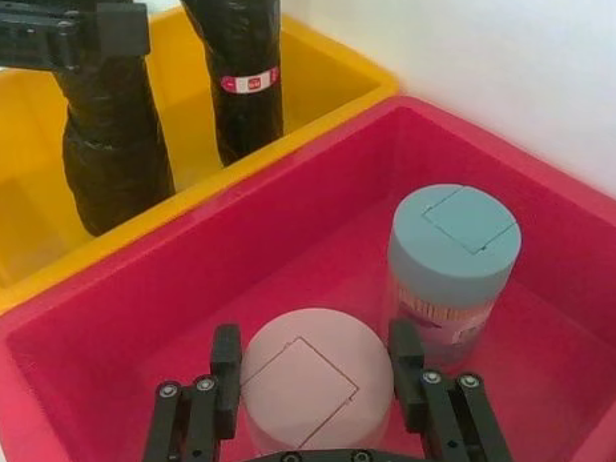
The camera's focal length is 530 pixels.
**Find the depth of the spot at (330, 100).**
34.2cm

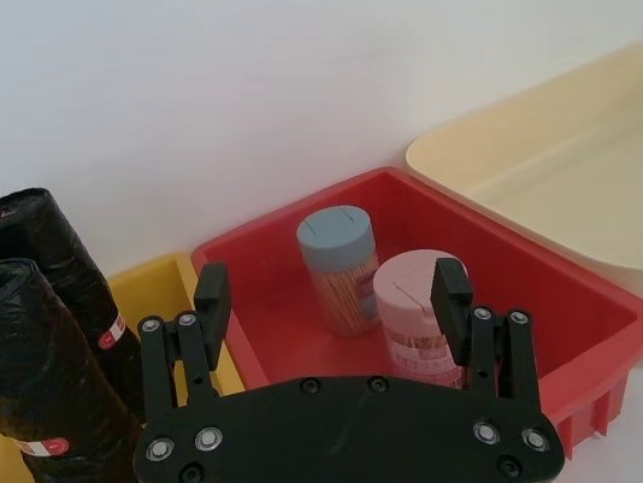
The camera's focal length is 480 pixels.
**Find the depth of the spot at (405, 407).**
11.5cm

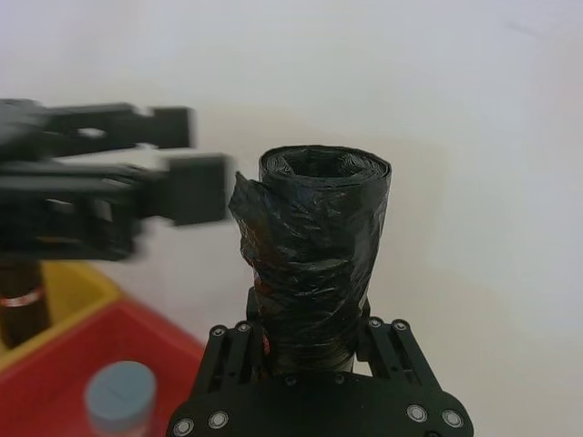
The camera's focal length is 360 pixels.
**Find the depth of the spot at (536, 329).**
20.5cm

